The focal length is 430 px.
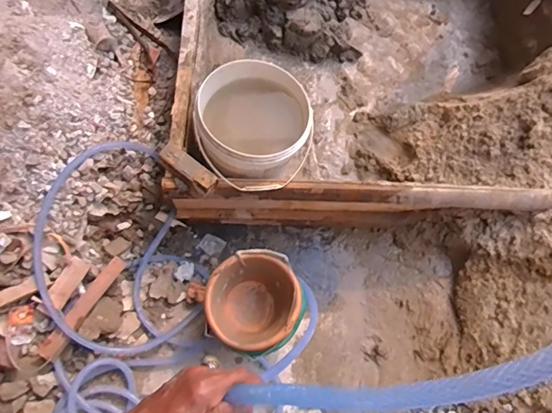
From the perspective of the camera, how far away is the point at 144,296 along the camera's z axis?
50.71 inches

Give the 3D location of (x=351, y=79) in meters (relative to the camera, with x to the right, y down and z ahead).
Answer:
(0.277, -0.466, 1.558)

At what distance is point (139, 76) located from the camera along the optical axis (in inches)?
54.62

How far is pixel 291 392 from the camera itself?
386 millimetres

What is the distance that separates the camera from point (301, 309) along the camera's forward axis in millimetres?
1122

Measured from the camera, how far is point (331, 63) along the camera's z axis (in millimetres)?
1574

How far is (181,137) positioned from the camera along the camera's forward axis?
1136 mm

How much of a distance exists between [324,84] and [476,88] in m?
0.564

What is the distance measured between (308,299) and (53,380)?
2.383 ft

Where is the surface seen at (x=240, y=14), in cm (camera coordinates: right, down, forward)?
(-12.9, -69.8, 154.5)

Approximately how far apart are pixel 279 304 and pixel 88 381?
0.570 m

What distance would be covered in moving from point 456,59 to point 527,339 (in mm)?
1023

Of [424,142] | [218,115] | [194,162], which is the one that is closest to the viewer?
[194,162]

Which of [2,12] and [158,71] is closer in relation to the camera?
[2,12]

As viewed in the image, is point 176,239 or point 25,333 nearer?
point 25,333

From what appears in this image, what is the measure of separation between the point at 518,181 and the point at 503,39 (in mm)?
621

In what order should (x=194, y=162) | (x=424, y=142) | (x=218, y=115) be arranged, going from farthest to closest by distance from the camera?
(x=424, y=142) > (x=218, y=115) > (x=194, y=162)

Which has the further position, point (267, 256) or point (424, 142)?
point (424, 142)

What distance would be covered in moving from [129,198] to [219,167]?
14.24 inches

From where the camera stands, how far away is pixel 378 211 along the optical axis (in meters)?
1.362

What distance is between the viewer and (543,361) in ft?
0.957

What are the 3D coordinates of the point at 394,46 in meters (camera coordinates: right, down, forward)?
(0.452, -0.610, 1.625)

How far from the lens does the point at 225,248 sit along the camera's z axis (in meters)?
1.364
